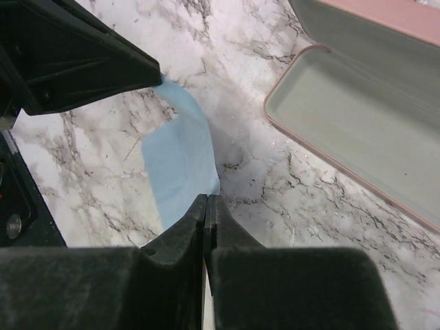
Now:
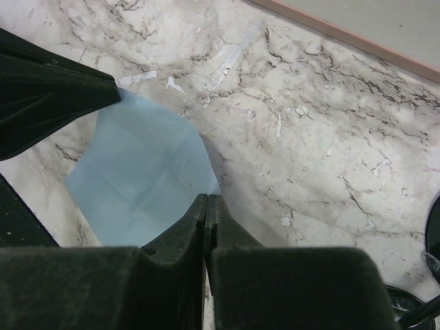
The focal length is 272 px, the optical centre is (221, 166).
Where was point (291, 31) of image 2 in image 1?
[310, 159]
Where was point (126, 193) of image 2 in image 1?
hidden
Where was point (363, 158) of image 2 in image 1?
hidden
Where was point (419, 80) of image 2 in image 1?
[420, 225]
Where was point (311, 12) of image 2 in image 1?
[328, 147]
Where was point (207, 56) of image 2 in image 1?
[237, 166]
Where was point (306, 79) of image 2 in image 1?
[320, 203]
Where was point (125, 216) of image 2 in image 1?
hidden
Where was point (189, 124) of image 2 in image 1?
hidden
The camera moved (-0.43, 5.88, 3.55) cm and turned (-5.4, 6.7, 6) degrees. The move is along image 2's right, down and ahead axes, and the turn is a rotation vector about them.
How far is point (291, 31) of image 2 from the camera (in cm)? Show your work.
In image 1: (310, 159)
Lens distortion: small
With the camera's turn undone = (310, 159) rotated by (5.4, -6.7, -6) degrees = (274, 126)
Shift in y = 126 - 31 = 95 px
Pixels from centre = 126 - 166 = -40 px
Depth = (focal length · move down - pixels from centre · move ahead) / shift = (272 · 5.88 - (-40) · 3.55) / 95 = (1599.36 - (-142)) / 95 = 1741.36 / 95 = 18.3 cm
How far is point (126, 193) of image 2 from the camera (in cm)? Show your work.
In image 1: hidden, so can't triangulate
Estimated depth ≈ 21.0 cm
